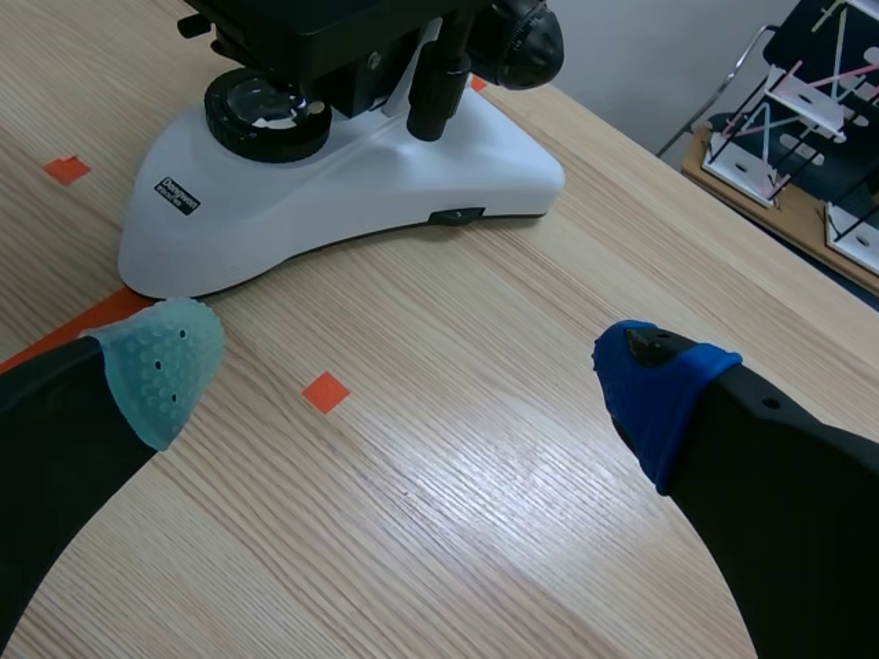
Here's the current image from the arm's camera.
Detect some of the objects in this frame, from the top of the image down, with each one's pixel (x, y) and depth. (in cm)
- white microscope: [341, 120]; 30.3 cm
- orange tape square: [72, 169]; 32.8 cm
- orange tape strip: [118, 306]; 29.2 cm
- orange tape square: [326, 391]; 30.3 cm

